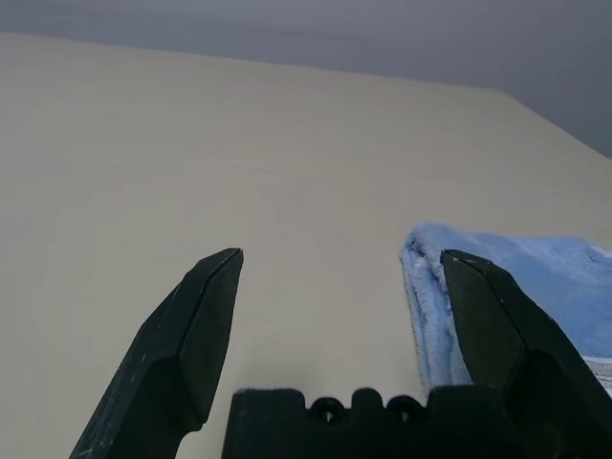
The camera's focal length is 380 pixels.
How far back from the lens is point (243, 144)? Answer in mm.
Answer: 428
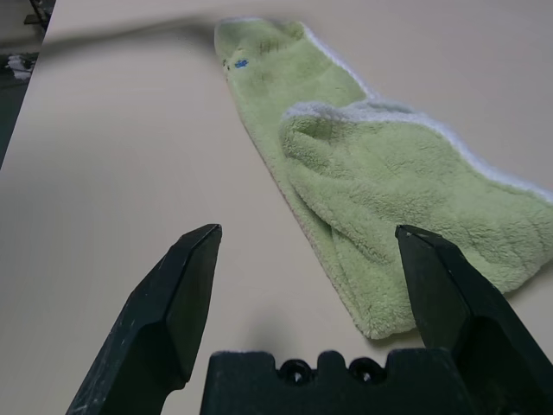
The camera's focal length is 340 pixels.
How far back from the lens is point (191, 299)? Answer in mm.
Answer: 96
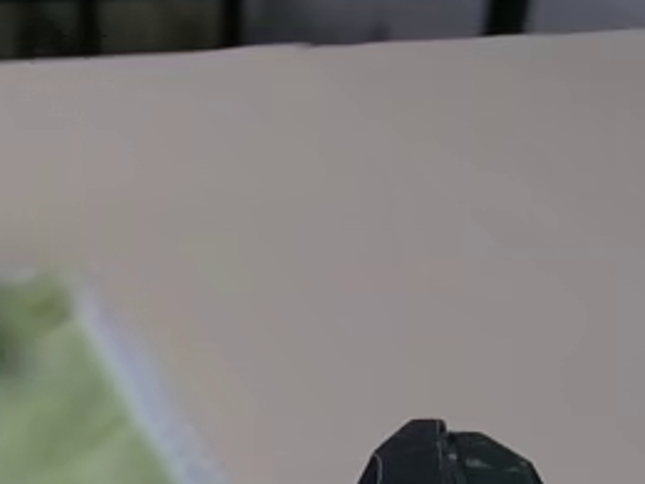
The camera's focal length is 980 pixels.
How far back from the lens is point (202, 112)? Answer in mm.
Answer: 663
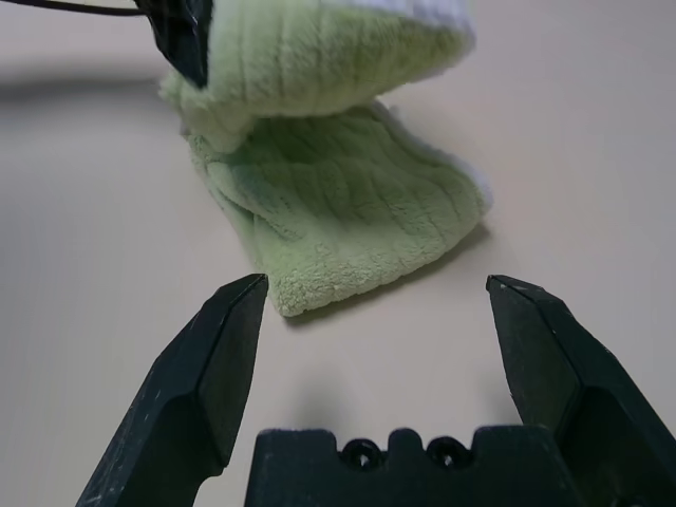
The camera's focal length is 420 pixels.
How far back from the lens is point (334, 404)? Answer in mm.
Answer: 173
